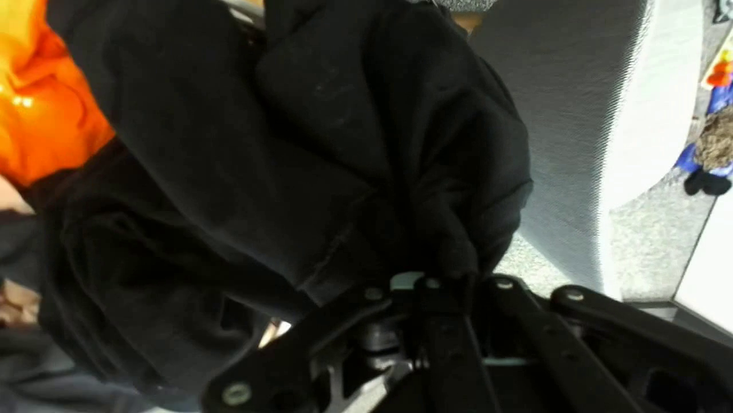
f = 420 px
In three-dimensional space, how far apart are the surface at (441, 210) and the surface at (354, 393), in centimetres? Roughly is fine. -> Best guess: 7 cm.
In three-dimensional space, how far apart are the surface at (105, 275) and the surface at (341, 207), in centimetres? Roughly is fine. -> Best guess: 14 cm.
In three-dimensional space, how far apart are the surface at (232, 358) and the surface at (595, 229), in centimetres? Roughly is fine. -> Best guess: 35 cm.
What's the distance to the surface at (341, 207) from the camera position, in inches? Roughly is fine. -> 6 in or so.
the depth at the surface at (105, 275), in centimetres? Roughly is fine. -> The camera is 22 cm from the surface at (105, 275).
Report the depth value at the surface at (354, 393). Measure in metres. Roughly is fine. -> 0.11 m or so.
